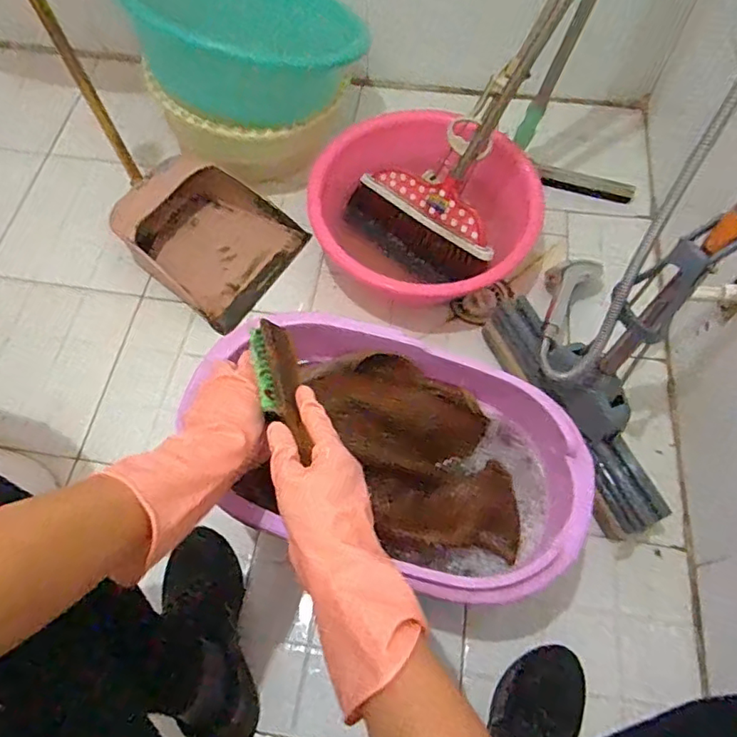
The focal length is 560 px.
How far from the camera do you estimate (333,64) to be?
1248 millimetres

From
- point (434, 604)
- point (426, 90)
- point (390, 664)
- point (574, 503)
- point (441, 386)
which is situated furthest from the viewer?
point (426, 90)

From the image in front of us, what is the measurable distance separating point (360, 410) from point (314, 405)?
0.579ft

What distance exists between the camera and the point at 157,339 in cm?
101.1

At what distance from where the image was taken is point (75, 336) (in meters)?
1.031

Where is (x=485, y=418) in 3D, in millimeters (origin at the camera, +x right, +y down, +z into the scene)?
(147, 62, 707)

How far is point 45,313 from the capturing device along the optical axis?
1068mm

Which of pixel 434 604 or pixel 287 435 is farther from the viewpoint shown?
pixel 434 604

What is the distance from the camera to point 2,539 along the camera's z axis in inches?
12.44

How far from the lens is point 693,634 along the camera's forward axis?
77.8 cm

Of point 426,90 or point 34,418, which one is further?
point 426,90

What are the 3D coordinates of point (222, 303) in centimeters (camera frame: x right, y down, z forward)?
(-26.7, -11.9, 102.1)

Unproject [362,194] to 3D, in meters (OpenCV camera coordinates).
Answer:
(-0.011, -0.315, 1.017)

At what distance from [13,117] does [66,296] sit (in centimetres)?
83.4

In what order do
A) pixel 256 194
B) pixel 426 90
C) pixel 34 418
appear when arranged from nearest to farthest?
1. pixel 34 418
2. pixel 256 194
3. pixel 426 90

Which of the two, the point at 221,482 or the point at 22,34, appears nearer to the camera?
the point at 221,482

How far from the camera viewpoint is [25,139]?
61.98 inches

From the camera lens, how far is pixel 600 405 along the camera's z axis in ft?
2.504

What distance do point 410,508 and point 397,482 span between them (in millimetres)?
35

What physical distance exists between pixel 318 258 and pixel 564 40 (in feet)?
1.867

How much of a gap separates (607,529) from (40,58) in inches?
70.83

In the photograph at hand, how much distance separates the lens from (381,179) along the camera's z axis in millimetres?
1026

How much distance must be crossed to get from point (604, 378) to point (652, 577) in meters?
0.307
